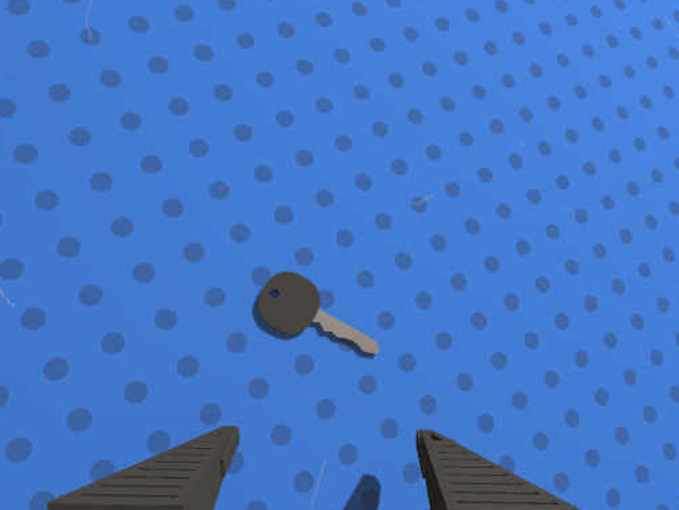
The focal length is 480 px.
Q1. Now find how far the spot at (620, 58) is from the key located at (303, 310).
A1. 9.3 inches

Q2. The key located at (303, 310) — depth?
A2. 7.7 inches

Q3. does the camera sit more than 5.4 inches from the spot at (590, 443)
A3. yep

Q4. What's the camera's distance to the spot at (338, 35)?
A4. 9.1 inches

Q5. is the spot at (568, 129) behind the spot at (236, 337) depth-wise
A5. yep

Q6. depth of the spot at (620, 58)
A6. 10.8 inches

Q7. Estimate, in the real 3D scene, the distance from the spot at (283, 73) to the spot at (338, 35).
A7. 1.4 inches

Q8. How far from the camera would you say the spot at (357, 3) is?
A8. 9.4 inches

